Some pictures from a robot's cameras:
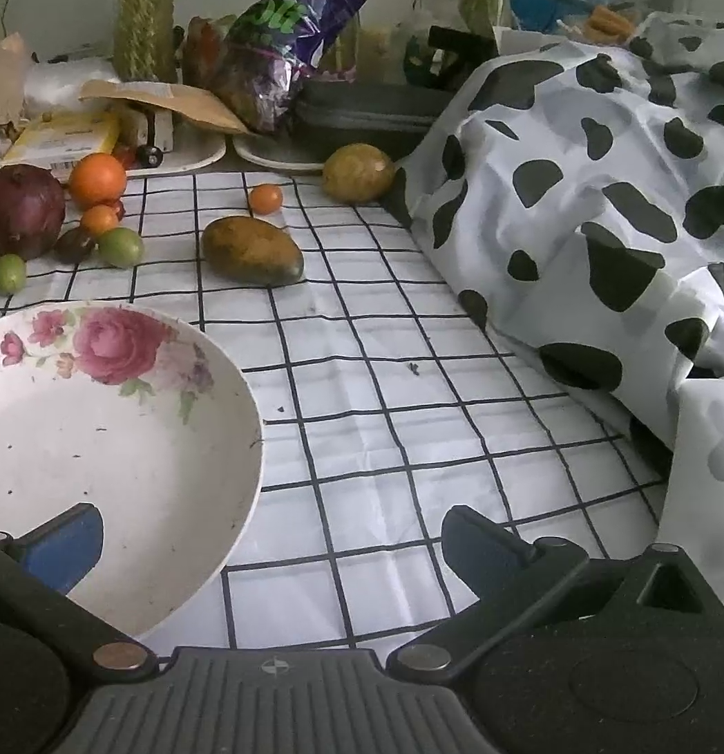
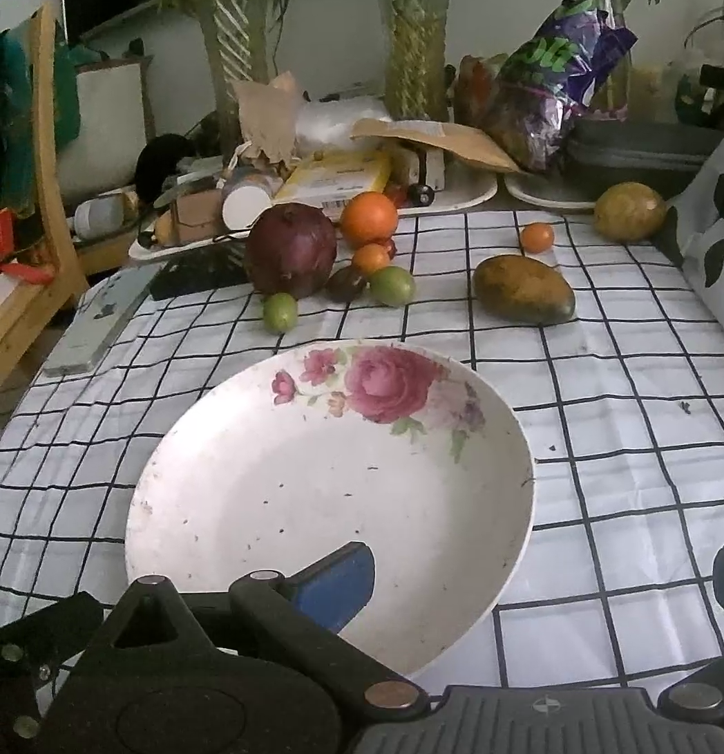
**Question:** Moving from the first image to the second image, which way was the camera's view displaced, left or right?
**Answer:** left

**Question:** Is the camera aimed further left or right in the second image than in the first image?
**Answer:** left

